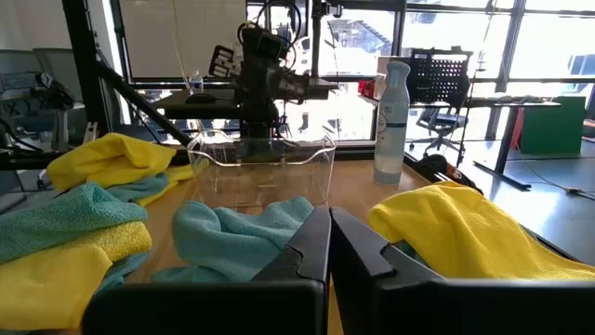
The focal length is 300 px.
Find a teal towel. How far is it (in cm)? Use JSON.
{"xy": [38, 227], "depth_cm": 31.6}
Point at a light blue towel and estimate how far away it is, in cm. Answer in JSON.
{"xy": [147, 186], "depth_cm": 52.4}
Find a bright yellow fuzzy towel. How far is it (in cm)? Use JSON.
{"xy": [50, 279], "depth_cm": 28.3}
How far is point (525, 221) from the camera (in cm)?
226.8
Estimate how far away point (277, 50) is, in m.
0.570
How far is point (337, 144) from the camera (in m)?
0.828
